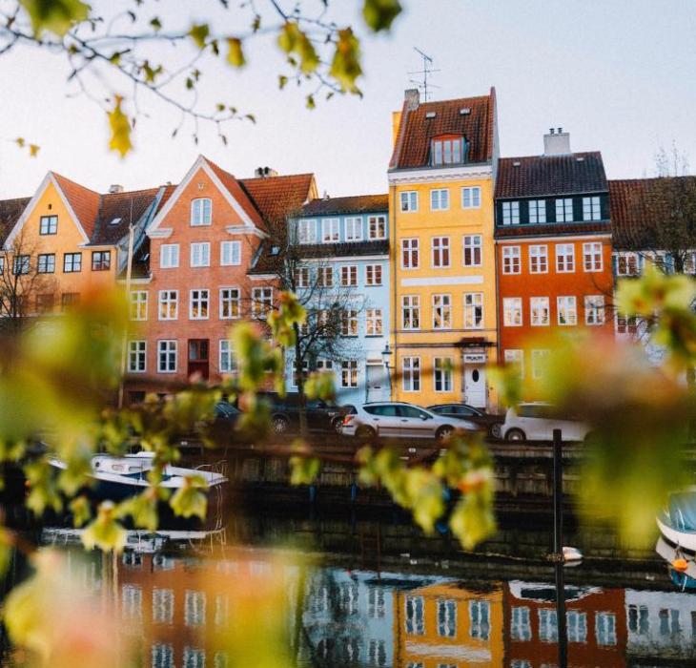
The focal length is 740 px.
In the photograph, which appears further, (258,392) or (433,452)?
(258,392)

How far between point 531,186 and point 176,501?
36965mm

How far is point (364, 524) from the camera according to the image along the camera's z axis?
23.4 metres

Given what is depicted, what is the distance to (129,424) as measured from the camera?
83.5 inches

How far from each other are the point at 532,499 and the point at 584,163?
2098cm

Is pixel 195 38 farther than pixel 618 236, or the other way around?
pixel 618 236

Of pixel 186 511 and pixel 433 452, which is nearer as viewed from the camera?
pixel 433 452

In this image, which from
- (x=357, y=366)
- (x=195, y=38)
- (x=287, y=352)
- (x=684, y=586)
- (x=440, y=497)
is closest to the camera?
(x=440, y=497)

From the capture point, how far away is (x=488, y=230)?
3656 centimetres

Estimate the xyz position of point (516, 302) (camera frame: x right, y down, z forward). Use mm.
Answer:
(8248, -1519, 36031)

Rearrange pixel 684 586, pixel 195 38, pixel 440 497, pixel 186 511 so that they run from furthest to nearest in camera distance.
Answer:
pixel 684 586 > pixel 195 38 > pixel 186 511 > pixel 440 497

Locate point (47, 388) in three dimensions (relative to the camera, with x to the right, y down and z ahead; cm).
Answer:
(-45, 8, 110)

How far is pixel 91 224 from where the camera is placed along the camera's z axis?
144ft

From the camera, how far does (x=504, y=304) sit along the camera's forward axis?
36.2m

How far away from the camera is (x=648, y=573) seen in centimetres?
1672

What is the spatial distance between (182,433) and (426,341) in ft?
113

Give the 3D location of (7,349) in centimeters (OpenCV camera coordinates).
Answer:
(-49, 2, 106)

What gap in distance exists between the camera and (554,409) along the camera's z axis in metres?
1.02

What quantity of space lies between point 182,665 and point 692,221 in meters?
24.2

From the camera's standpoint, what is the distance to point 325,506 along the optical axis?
2580 cm

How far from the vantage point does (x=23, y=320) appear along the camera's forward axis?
179 cm

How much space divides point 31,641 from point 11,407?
352 millimetres

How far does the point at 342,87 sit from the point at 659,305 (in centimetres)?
154
